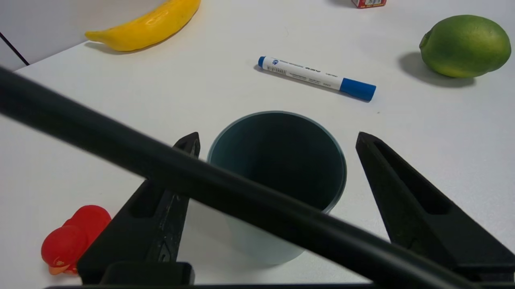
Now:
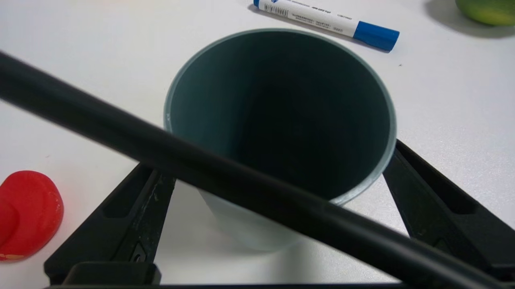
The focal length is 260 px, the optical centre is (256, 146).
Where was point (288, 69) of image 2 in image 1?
[282, 133]
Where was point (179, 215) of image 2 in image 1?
[203, 239]
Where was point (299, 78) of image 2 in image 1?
[291, 138]
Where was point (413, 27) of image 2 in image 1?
[388, 80]
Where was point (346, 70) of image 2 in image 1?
[319, 136]
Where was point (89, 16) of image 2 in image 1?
[127, 78]
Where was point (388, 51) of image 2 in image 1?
[368, 101]
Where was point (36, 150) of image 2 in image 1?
[91, 189]
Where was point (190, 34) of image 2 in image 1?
[208, 91]
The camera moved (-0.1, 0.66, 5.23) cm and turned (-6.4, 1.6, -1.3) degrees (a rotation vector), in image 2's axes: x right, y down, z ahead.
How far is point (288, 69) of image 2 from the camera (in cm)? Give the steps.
Match in image 1: (282, 133)
Lens distortion: small
Without the rotation = (282, 133) rotated by (6.4, -1.6, 1.3) degrees = (276, 104)
Disparity in y = 104 - 69 = 35 px
Pixels from centre = 104 - 146 = -42 px
Depth = (focal length * move down - pixels from centre * move ahead) / disparity = (260 * 0.66 - (-42) * 5.23) / 35 = (171.6 - (-219.66)) / 35 = 391.26 / 35 = 11.2 cm
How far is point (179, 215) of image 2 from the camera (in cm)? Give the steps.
Match in image 1: (203, 239)
Lens distortion: small
Without the rotation = (203, 239) rotated by (6.4, -1.6, 1.3) degrees = (196, 207)
Disparity in x = 196 - 179 = 17 px
Pixels from centre = 196 - 256 = -60 px
Depth = (focal length * move right - pixels from centre * move ahead) / disparity = (260 * (-0.1) - (-60) * 5.23) / 17 = (-26 - (-313.8)) / 17 = 287.8 / 17 = 16.9 cm
